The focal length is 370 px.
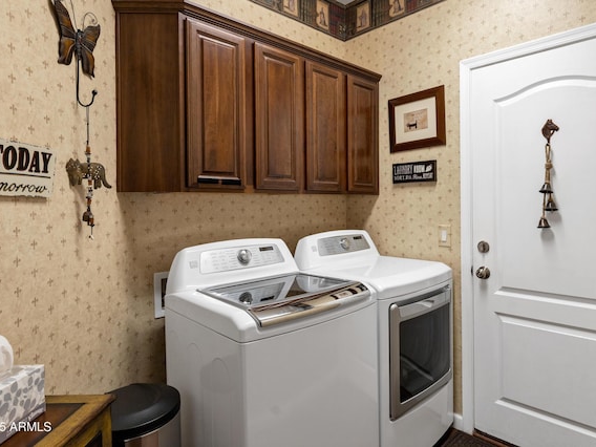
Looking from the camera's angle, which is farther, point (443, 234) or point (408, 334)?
point (443, 234)

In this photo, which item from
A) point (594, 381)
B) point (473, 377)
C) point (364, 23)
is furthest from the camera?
point (364, 23)

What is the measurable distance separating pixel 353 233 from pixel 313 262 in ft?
1.50

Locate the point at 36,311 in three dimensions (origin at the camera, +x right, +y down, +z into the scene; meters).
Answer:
(-0.91, 0.30, 1.33)

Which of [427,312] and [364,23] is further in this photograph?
[364,23]

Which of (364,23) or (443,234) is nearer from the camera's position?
(443,234)

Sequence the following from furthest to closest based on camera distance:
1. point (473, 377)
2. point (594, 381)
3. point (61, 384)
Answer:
point (473, 377) → point (594, 381) → point (61, 384)

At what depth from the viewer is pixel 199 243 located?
204 centimetres

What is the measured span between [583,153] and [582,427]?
1339 mm

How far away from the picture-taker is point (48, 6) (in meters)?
1.34

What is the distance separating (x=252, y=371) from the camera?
1.24m

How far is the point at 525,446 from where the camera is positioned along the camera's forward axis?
197cm

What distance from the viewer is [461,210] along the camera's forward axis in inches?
85.0

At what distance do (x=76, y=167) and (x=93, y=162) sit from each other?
4.5 inches

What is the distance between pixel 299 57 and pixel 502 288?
1708mm

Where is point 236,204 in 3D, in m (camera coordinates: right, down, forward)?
(-0.36, -0.11, 2.22)

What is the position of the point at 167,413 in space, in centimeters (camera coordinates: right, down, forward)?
(-46, 68, 135)

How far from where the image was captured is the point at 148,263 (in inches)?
73.1

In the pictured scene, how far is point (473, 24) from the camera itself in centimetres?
209

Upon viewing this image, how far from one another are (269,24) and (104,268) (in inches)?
69.2

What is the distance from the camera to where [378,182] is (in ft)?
8.53

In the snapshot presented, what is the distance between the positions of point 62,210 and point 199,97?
715 millimetres

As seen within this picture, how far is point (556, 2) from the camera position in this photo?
180 centimetres
